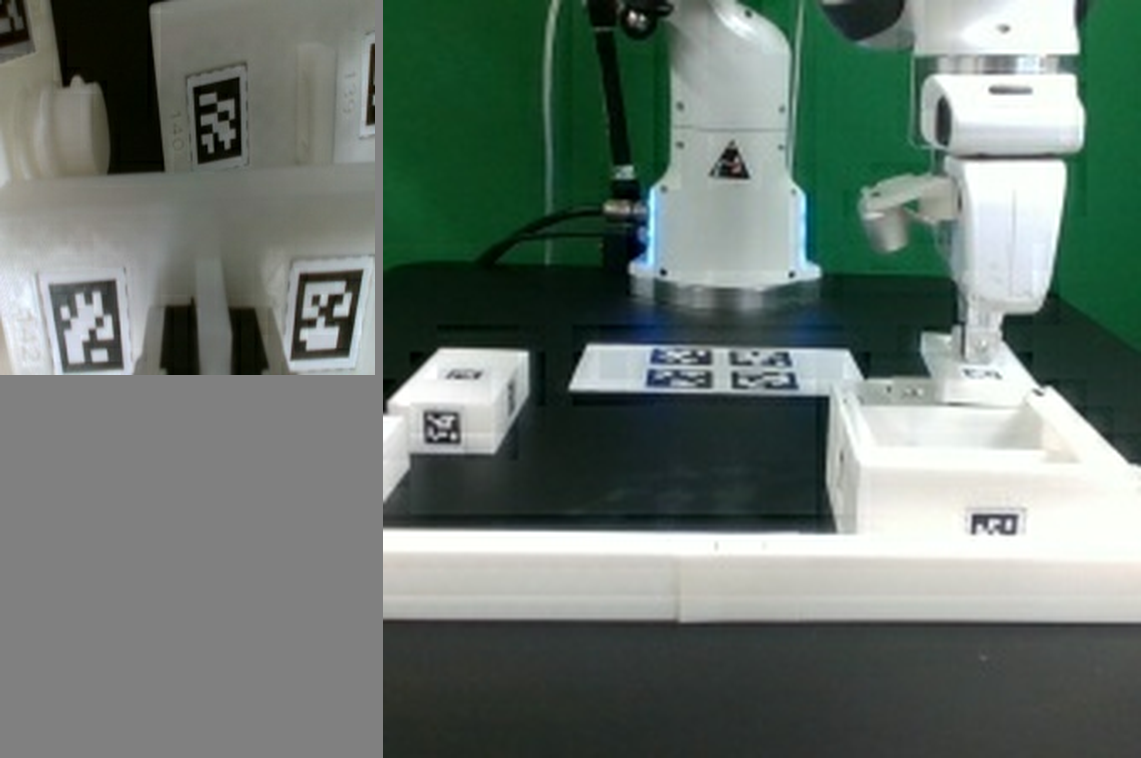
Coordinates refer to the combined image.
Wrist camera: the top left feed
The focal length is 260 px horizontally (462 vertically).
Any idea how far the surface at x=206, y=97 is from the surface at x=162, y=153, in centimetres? 2.4cm
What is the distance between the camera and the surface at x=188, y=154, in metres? 0.119m
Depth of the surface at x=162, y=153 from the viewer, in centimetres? 11.9cm
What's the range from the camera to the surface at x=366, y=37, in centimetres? 10.9cm
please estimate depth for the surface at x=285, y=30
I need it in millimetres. 109mm
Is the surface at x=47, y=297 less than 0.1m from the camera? Yep
